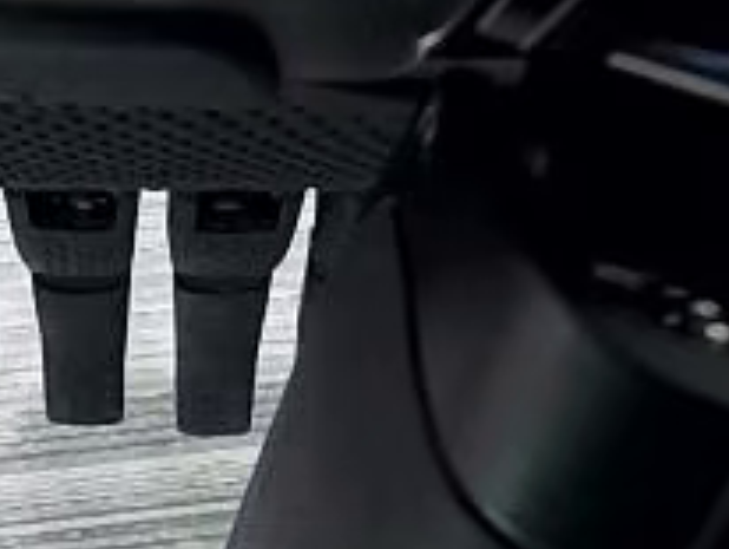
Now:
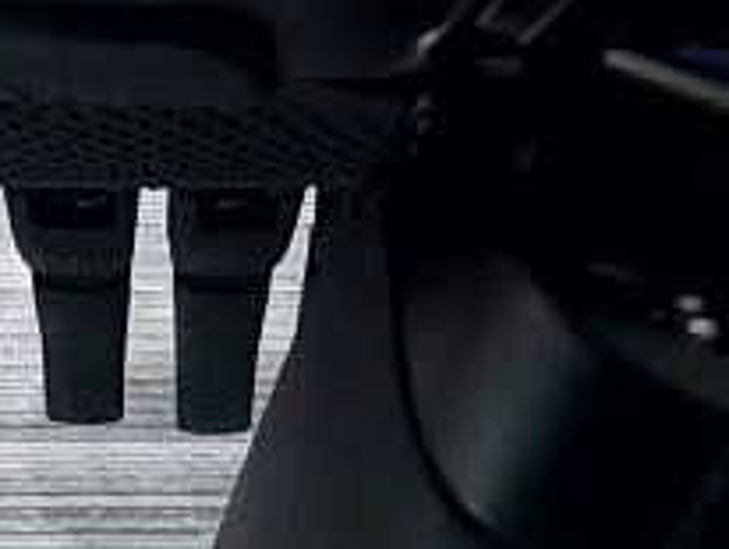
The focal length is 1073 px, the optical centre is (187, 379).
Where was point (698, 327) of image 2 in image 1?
on the gripper
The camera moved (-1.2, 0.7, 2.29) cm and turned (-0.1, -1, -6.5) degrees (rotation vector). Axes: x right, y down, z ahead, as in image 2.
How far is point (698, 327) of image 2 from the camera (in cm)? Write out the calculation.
In image 1: it moves with the camera, so can't triangulate
Depth ≈ 5.5 cm
